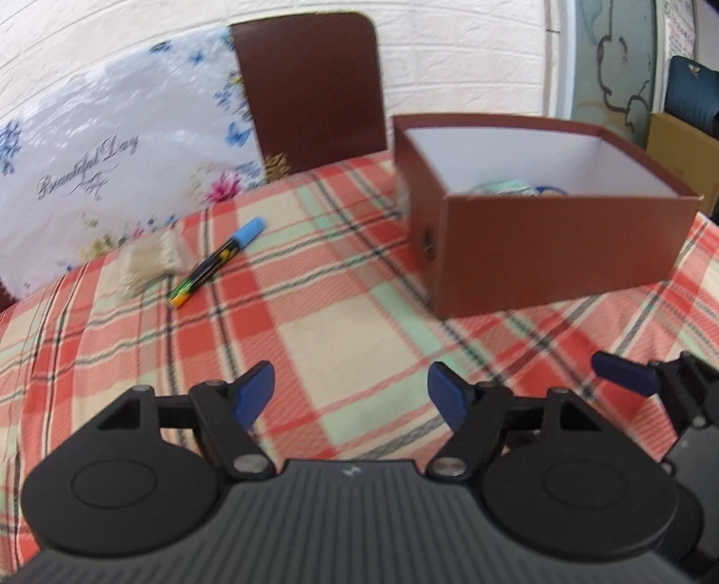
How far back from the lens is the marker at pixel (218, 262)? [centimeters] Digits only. 29.0
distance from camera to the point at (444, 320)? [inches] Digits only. 9.0
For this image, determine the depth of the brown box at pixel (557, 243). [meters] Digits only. 0.181
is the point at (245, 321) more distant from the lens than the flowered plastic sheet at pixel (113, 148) no
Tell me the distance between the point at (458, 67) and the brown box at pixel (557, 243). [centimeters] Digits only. 45.8
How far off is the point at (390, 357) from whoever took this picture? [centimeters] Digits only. 21.1
